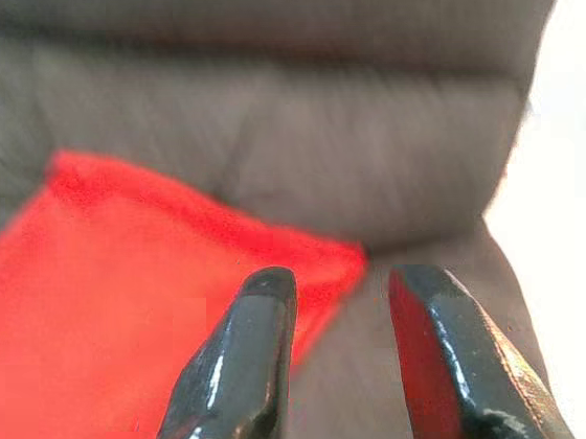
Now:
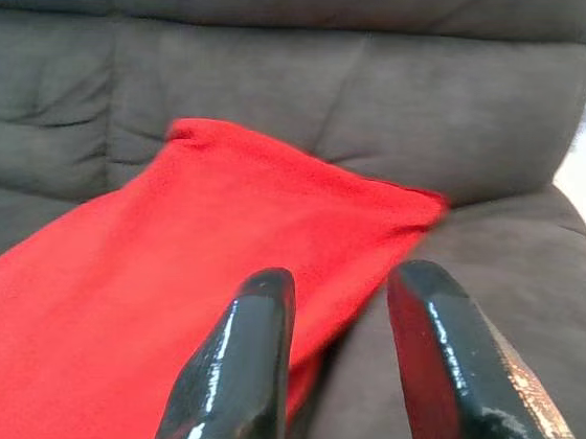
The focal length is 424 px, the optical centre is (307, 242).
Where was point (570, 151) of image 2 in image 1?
[497, 194]
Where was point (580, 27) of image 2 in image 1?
[505, 59]
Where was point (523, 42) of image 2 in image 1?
[445, 75]
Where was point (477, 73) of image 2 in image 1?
[396, 109]
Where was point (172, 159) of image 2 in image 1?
[42, 208]
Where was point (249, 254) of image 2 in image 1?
[121, 345]
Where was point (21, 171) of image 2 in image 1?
out of view
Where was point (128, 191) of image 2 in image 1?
out of view
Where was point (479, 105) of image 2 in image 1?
[398, 145]
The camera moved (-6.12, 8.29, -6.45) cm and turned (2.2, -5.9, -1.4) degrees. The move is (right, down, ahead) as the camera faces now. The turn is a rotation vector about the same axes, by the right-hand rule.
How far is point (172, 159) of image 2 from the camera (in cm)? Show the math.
In image 1: (42, 208)
Lens distortion: small
Without the rotation = (42, 208) rotated by (-2.2, 5.9, 1.4) degrees = (100, 220)
Shift in x = 100 - 172 = -72 px
Pixels from centre = 100 - 307 = -207 px
Depth = (focal length * move right - pixels from centre * move ahead) / shift = (424 * (-6.12) - (-207) * (-6.45)) / (-72) = (-2594.88 - 1335.15) / (-72) = -3930.03 / (-72) = 54.6 cm
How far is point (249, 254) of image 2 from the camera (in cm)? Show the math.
In image 1: (121, 345)
Lens distortion: small
Without the rotation = (121, 345) rotated by (-2.2, 5.9, 1.4) degrees = (167, 354)
Shift in y = 354 - 254 = 100 px
Pixels from centre = 354 - 242 = 112 px
Depth = (focal length * move down - pixels from centre * move ahead) / shift = (424 * 8.29 - 112 * (-6.45)) / 100 = (3514.96 - (-722.4)) / 100 = 4237.36 / 100 = 42.4 cm
